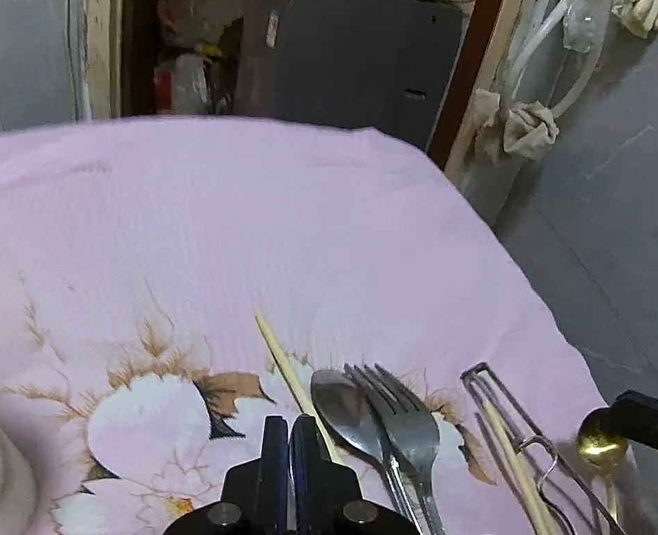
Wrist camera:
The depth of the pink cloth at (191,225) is 0.251 m.
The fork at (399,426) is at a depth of 0.167 m.
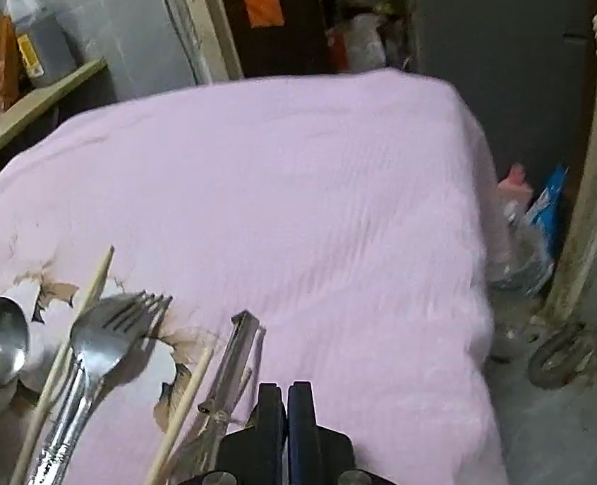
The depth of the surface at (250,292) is 0.218 m.
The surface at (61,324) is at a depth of 0.221 m.
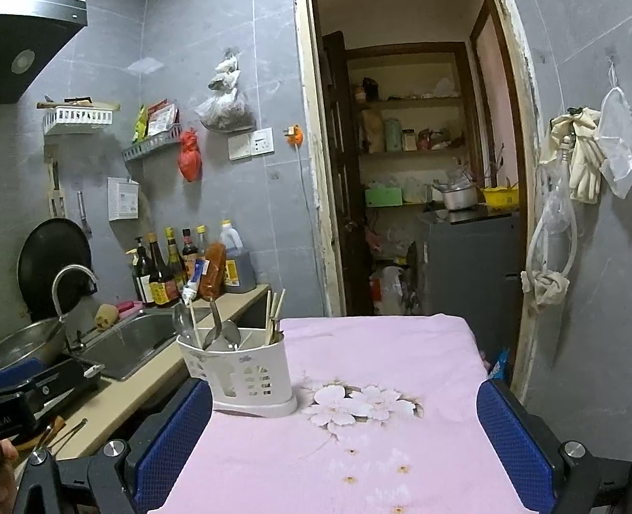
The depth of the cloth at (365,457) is 0.336 m.
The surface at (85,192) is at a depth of 0.909 m.
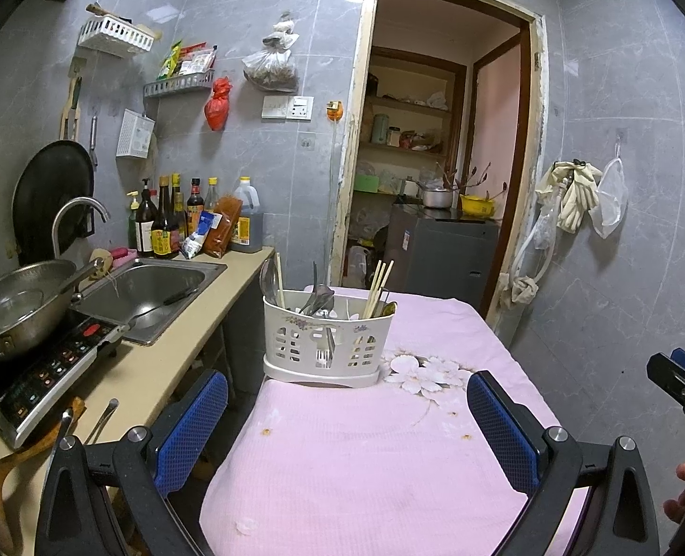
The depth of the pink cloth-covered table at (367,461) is 0.299 m.
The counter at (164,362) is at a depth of 0.403 m.
